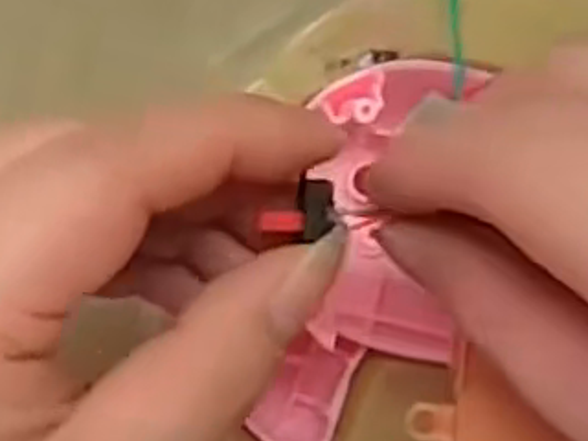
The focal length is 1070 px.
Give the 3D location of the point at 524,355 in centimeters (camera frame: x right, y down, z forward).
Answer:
(3.4, 2.0, 16.2)

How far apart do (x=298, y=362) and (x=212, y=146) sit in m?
0.099

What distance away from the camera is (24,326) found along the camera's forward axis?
14.4 cm

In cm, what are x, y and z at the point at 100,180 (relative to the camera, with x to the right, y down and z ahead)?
(-2.7, -0.5, 14.7)

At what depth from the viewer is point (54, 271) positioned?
144mm

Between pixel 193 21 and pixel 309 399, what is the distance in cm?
9.2

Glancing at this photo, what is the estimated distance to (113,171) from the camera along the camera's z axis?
147 mm

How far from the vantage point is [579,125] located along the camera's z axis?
139 millimetres

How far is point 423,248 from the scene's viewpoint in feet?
0.573

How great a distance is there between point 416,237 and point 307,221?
0.058ft

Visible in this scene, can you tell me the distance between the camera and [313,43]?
21.9 cm

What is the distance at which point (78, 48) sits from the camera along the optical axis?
248 mm

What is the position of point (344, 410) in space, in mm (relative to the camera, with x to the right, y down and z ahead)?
(11, 41, 238)

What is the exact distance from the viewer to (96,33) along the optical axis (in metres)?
0.249

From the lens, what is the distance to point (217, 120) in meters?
0.154
